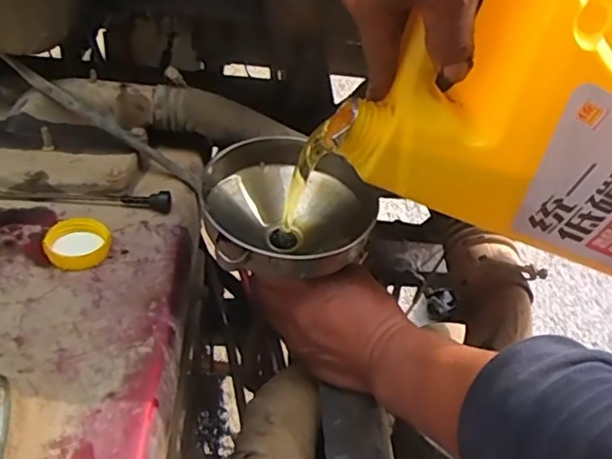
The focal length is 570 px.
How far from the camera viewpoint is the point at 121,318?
406 millimetres

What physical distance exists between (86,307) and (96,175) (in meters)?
0.134

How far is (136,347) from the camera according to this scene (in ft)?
1.287

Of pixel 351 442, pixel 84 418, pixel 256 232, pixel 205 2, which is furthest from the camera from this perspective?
pixel 205 2

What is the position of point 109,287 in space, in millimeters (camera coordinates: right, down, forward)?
(-146, 43, 429)

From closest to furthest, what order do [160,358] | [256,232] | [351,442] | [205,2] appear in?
[160,358] < [351,442] < [256,232] < [205,2]

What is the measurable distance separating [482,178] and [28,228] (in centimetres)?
34.8

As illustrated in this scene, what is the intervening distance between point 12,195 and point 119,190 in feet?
0.278

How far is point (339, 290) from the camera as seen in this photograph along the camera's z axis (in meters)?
0.447

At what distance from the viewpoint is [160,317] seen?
41.6cm

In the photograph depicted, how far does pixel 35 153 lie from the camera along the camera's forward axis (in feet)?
1.664

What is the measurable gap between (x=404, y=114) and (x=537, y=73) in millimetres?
84

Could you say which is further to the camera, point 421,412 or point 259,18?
point 259,18

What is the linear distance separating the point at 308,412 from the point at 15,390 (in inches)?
8.70

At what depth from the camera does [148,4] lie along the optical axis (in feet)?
1.752

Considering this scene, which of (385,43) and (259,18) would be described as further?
(259,18)

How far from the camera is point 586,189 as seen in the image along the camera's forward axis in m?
0.392

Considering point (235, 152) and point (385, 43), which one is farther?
point (235, 152)

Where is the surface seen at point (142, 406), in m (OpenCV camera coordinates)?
(-0.103, 0.112, 0.363)

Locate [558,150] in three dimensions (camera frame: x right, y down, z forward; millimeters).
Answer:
(163, -51, 370)

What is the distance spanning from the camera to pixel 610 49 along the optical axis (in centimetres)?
34.3

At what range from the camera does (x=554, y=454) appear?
0.826 feet

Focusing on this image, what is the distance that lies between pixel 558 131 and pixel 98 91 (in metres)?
0.390
